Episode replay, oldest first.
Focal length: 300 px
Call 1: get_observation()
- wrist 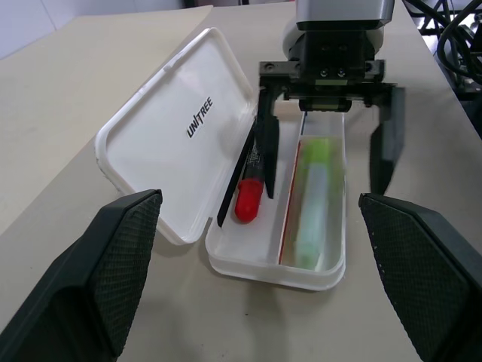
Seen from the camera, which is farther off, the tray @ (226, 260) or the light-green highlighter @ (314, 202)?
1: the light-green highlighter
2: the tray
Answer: 1
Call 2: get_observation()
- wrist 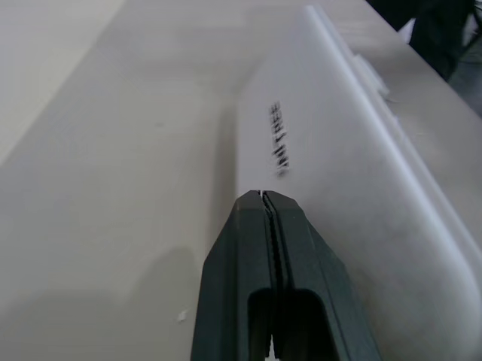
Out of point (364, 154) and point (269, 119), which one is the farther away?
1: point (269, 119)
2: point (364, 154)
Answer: 1
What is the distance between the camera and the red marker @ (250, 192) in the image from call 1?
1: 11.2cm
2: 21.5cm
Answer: 2
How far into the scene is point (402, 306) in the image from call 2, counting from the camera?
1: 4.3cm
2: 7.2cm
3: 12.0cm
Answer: 2
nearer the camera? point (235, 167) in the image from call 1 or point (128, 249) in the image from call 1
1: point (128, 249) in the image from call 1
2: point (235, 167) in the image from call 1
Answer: 1
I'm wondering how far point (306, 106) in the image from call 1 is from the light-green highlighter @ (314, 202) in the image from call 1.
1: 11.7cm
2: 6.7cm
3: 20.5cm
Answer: 2
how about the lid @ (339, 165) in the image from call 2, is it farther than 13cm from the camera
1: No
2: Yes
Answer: 1
